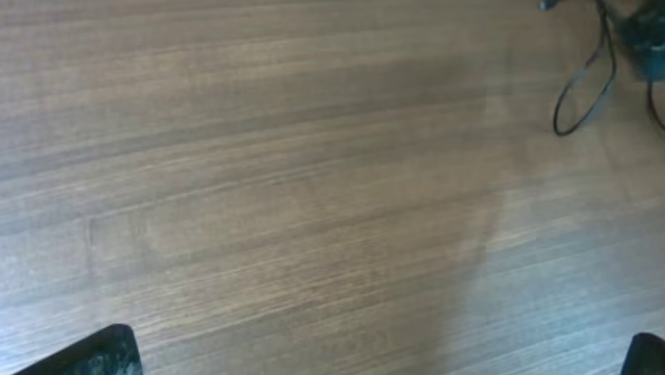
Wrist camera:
### I'd like the distance from the camera to the spot at x=581, y=8. Measure in cm.
approximately 58.0cm

### What is the Euclidean distance between the spot at x=490, y=241 and the spot at x=89, y=360? Measure in cm.
approximately 39.3cm

### What's the distance to the spot at x=525, y=360 from the camera position? Measure in cm.
approximately 39.7cm

